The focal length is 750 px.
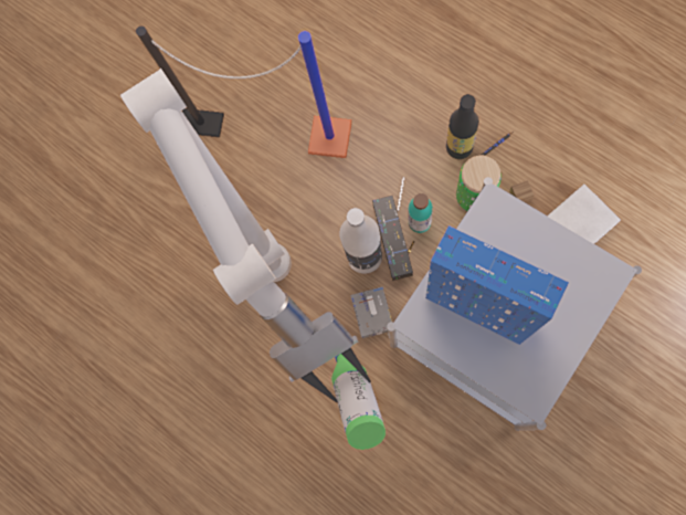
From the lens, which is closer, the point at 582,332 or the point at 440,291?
the point at 440,291

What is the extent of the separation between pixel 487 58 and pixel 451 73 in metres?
0.090

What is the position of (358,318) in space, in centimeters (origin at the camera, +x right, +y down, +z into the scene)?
(3.2, 12.7, 154.6)

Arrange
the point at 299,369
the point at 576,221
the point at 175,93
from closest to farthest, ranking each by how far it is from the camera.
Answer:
the point at 175,93, the point at 299,369, the point at 576,221

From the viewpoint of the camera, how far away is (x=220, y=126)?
5.544 feet

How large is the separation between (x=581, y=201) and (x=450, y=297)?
1.729 feet

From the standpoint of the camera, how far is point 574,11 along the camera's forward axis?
169.7 centimetres

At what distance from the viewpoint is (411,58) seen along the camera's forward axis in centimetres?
170.4

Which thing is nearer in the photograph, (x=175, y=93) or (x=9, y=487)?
(x=175, y=93)

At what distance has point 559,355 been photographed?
1262mm

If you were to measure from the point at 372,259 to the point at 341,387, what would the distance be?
34.7 cm

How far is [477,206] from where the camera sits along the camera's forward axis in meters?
1.334

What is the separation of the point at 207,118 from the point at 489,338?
0.833 metres

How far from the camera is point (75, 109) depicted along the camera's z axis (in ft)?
5.723

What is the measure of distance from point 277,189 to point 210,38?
0.415 meters

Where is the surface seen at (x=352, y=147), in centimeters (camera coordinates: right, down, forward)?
(2.2, -24.5, 166.6)

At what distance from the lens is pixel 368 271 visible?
1.581 meters

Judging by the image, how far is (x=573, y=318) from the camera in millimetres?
1274

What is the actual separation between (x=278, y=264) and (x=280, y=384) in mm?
249

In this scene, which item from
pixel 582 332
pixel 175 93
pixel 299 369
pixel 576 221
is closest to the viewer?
pixel 175 93

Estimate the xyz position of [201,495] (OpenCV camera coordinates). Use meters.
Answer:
(-0.288, 0.485, 1.519)

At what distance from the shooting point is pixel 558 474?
4.828ft

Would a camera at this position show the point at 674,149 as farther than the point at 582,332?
Yes
